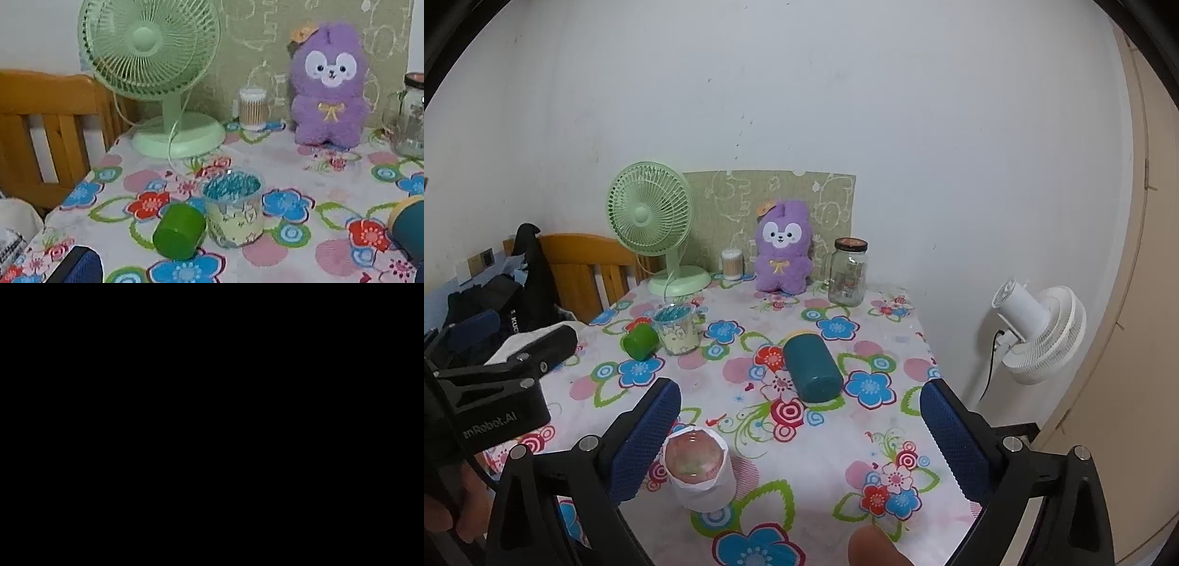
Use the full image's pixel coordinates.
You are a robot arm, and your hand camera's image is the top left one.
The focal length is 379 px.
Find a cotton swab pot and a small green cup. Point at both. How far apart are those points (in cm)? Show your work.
Cotton swab pot: pixel (253, 107), depth: about 71.7 cm
Small green cup: pixel (180, 231), depth: about 39.0 cm
Difference across the image: about 17.8 cm
Depth difference = 71.7 - 39.0 = 32.7 cm
Distance = sqrt(difference across the image^2 + depth difference^2) = sqrt(17.8^2 + 32.7^2) = 37.2 cm
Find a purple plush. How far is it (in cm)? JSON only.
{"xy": [329, 84], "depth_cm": 63.5}
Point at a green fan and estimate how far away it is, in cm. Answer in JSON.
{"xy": [154, 56], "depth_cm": 51.6}
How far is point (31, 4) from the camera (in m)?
0.695
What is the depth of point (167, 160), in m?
0.625
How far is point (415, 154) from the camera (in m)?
0.621
